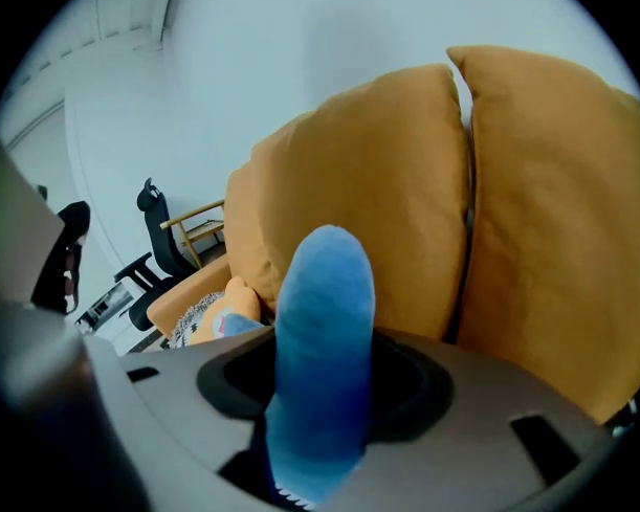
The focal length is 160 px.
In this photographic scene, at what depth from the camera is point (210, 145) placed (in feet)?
2.235

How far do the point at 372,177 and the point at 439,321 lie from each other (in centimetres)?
17.0

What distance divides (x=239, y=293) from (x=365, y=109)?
0.518 meters

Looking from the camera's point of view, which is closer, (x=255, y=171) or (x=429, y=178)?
(x=429, y=178)

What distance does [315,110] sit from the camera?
0.577 ft

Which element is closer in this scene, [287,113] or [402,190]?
[402,190]

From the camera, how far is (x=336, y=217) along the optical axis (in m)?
0.182

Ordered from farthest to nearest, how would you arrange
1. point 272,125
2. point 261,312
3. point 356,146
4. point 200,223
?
point 200,223 → point 261,312 → point 272,125 → point 356,146

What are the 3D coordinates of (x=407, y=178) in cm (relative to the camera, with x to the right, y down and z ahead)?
(8.3, -7.2, 12.7)

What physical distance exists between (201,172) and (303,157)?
1.283 meters

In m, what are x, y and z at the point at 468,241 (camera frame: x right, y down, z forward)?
(0.147, -0.013, 0.121)

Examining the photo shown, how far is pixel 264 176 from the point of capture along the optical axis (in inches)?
10.10

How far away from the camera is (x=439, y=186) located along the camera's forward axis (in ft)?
0.381

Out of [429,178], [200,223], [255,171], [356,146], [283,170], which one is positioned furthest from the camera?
[200,223]

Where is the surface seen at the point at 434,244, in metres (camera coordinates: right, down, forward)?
(0.108, -0.010, 0.130)

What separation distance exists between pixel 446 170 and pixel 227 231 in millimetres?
645

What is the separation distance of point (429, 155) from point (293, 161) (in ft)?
0.566

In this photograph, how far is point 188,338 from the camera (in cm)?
47.4

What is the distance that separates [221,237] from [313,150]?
1.401 metres

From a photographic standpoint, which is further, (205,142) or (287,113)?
(205,142)

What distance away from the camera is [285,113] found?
0.999ft

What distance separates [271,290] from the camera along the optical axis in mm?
429

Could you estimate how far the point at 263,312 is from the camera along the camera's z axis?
1.560 ft
